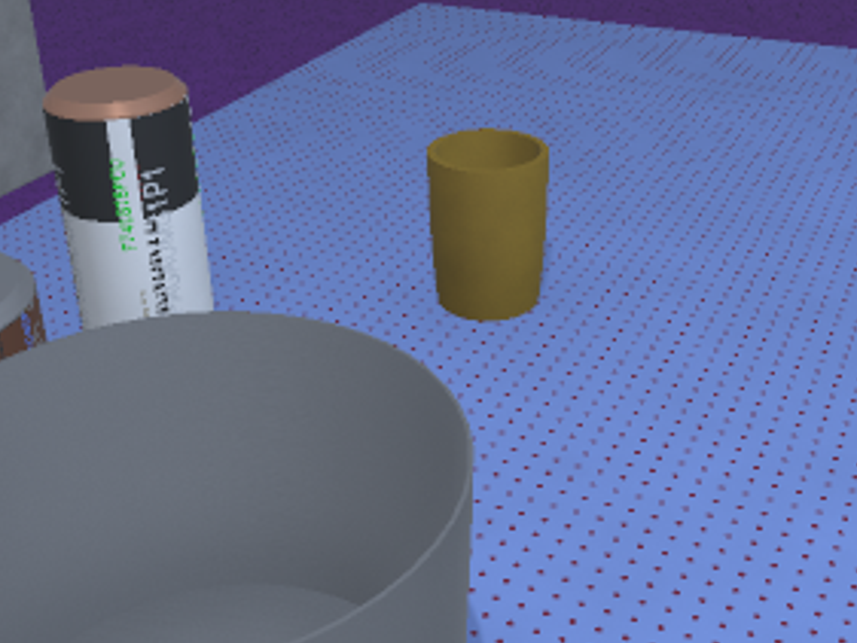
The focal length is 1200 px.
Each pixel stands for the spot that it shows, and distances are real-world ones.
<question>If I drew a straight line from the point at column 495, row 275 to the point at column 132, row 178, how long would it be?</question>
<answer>Around 6.9 inches.</answer>
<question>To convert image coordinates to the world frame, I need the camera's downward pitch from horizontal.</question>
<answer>Around 29°.</answer>
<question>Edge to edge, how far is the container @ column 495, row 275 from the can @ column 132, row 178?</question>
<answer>Around 4.2 inches.</answer>
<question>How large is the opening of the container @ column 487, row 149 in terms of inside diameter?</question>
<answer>Around 1.9 inches.</answer>
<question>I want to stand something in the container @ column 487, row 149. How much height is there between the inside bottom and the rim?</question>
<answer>Around 2.7 inches.</answer>
